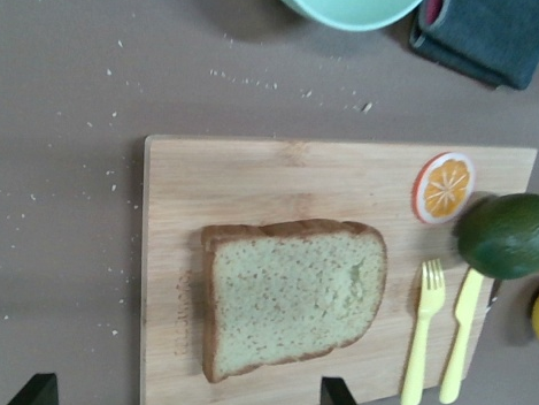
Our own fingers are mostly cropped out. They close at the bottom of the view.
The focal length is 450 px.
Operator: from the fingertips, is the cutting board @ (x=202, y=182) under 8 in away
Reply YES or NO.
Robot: YES
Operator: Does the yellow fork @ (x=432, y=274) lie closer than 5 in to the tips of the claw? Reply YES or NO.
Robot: NO
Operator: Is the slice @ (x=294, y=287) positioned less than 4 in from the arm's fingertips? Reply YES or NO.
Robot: NO
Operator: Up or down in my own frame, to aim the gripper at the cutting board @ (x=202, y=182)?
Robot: up
